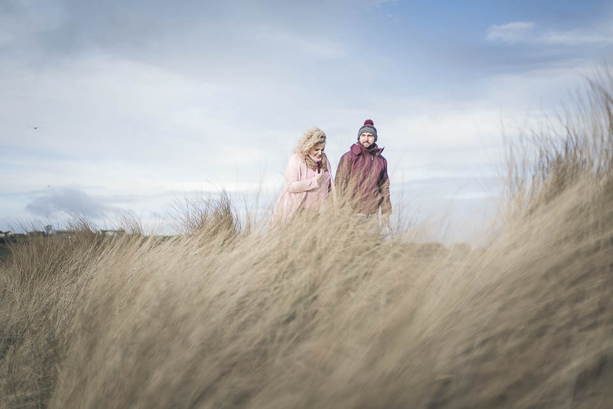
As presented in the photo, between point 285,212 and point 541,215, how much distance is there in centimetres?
255

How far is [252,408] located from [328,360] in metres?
0.34

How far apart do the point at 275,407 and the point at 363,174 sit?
329 cm

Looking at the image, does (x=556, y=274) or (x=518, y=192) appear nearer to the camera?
(x=556, y=274)

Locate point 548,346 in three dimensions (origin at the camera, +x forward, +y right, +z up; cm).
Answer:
(186, 104, -61)

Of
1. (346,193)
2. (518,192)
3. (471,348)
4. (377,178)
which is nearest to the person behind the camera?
(471,348)

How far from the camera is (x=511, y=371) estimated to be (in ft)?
5.60

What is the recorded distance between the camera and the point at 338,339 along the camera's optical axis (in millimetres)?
1830

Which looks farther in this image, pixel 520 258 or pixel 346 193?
pixel 346 193

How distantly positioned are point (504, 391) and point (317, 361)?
0.74 metres

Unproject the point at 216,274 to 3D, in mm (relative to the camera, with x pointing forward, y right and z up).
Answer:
(2787, -585, -455)

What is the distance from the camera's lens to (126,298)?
109 inches

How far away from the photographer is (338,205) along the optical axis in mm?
3625

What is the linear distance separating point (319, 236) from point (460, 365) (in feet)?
4.90

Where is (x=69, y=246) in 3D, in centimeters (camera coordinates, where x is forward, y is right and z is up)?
(670, -368, -66)

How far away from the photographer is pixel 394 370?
1592 millimetres

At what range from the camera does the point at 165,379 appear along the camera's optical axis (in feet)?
5.80

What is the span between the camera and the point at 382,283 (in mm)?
2402

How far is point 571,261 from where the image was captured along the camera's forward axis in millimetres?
2158

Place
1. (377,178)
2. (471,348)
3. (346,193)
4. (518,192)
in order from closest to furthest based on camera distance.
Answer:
(471,348), (518,192), (346,193), (377,178)

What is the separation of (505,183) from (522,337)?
1.21 m

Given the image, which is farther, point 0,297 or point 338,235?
point 0,297

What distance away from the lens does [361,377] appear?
5.17 feet
